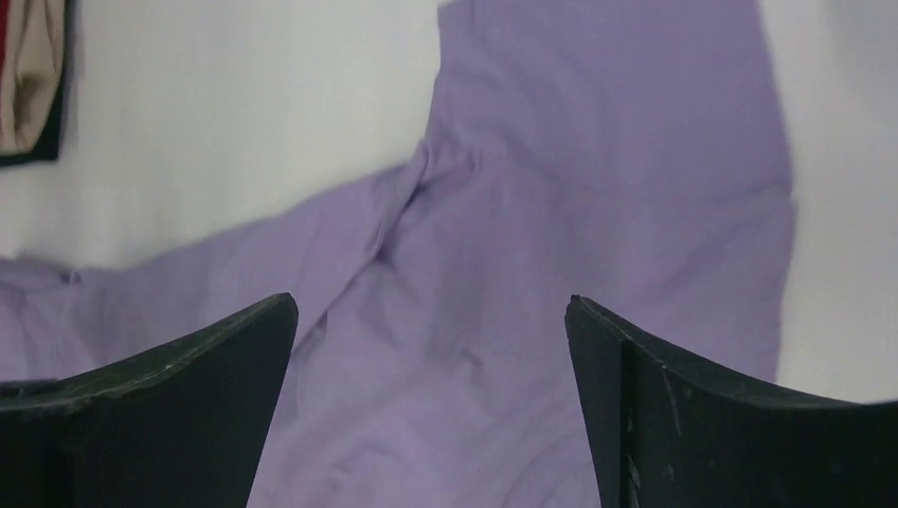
left or right from the jaws to the cloth @ column 593, row 180:
right
the cloth @ column 593, row 180 offset from the gripper tips along pointing direction (centimetres):
13
